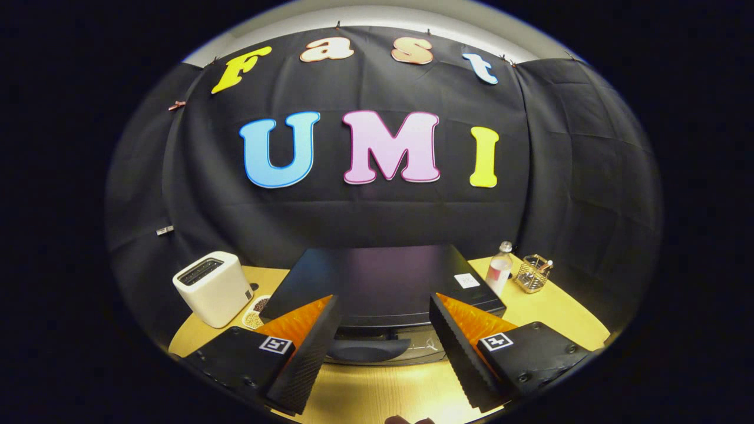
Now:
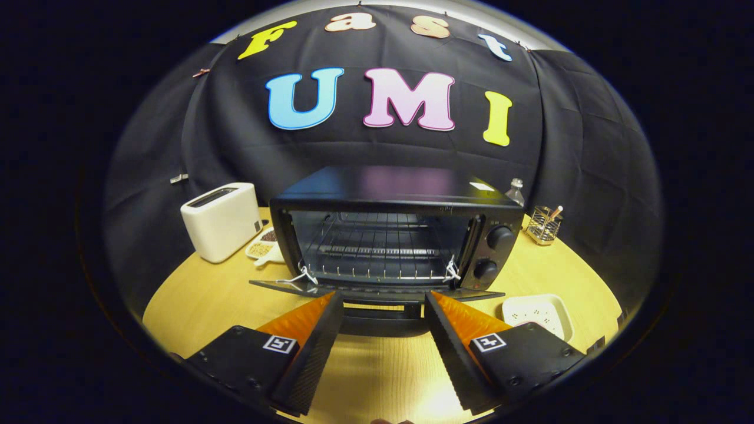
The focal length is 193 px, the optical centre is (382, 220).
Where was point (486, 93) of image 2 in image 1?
[472, 129]
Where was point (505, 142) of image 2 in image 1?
[492, 183]
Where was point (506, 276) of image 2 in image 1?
hidden
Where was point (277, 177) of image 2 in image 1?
[261, 239]
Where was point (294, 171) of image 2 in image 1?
[278, 233]
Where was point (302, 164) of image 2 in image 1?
[285, 225]
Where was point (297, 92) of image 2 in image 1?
[272, 142]
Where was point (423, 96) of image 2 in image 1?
[406, 143]
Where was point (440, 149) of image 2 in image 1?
[426, 203]
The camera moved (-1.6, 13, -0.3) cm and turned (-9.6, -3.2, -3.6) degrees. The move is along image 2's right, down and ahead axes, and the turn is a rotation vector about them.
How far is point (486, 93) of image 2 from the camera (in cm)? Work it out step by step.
Match in image 1: (472, 129)
Lens distortion: too large to triangulate
Depth by eye ≈ 57.0 cm
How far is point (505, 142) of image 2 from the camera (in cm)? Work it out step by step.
Match in image 1: (492, 183)
Lens distortion: too large to triangulate
Depth by eye ≈ 68.3 cm
